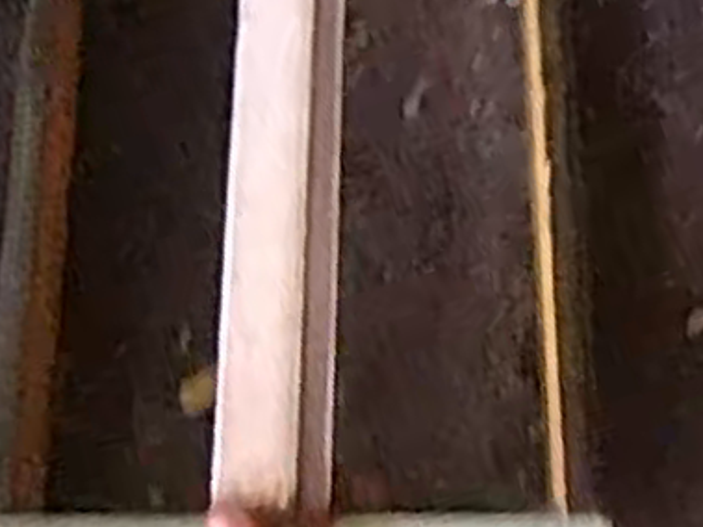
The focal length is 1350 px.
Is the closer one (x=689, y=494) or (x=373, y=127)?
(x=689, y=494)

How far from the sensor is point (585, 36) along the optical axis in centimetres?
61.7

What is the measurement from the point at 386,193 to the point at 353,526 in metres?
0.166

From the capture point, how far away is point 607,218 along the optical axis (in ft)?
1.945

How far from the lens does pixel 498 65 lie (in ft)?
1.931

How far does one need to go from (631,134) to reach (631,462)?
149mm

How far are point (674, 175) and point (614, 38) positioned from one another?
7.2 cm

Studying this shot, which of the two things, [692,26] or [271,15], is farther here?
[692,26]

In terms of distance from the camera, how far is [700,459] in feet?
1.785

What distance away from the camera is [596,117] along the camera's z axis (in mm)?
607

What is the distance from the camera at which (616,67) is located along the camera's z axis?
612 mm

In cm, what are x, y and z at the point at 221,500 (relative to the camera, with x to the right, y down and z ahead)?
(-4.6, 8.3, 47.8)

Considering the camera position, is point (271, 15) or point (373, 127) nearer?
point (271, 15)

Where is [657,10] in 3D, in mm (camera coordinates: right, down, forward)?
(141, -117, 616)

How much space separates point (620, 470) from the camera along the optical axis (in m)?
0.547

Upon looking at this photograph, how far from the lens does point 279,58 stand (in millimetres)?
531

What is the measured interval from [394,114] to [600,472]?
0.579ft

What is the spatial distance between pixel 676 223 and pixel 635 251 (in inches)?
0.87

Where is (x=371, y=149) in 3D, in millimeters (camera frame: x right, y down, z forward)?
(9, -50, 592)

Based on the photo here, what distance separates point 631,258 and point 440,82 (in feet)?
0.373

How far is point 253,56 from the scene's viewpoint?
1.730ft
